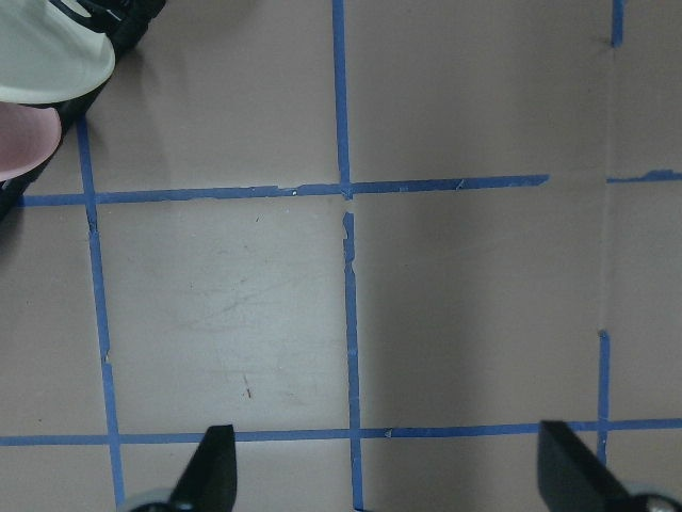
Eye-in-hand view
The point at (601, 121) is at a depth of seventeen inches.
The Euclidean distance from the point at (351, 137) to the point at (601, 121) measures nine inches.
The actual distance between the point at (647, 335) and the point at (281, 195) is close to fifteen inches.
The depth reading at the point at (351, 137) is eighteen inches.
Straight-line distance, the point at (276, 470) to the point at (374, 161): thirteen inches.
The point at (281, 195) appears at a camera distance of eighteen inches.
